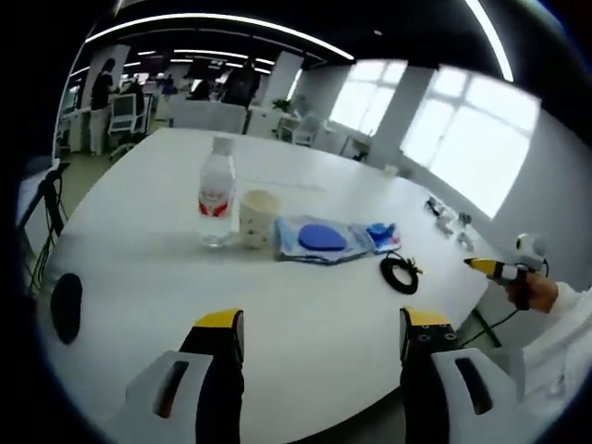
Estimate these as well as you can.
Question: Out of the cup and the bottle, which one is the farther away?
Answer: The cup, I'd say.

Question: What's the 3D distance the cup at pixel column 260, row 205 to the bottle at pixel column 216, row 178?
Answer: That's roughly 0.092m.

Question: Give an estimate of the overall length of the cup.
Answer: Roughly 0.100m at its longest.

